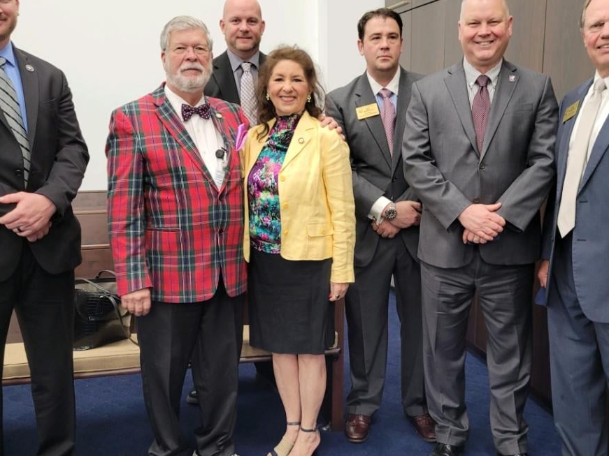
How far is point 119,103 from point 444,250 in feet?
10.4

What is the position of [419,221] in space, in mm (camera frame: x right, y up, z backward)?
(466, 28, -2529)

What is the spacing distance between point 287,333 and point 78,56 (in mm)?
3113

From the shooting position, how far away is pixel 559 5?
112 inches

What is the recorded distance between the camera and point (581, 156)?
2.00 m

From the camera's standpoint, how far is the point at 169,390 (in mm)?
2236

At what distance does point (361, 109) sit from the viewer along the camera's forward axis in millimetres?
2562

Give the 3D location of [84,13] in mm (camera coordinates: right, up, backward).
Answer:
(-1557, 1517, -4454)

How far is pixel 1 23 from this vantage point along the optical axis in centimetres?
196

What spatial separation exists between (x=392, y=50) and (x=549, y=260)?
1.03m

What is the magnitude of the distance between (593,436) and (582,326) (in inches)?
16.1

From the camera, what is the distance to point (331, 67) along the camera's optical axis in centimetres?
472

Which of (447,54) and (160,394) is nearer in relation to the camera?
(160,394)

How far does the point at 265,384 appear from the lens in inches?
129

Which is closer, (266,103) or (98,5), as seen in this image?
(266,103)

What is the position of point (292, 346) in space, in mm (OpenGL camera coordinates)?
(-45, -449, -2358)

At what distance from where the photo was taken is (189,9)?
15.3 feet

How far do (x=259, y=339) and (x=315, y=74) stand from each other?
103cm

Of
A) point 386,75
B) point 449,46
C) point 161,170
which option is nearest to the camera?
point 161,170

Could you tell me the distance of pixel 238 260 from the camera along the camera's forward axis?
2247mm

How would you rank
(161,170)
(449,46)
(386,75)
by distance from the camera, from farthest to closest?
1. (449,46)
2. (386,75)
3. (161,170)

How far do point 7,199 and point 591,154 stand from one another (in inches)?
71.6

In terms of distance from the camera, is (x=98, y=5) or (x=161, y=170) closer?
(x=161, y=170)
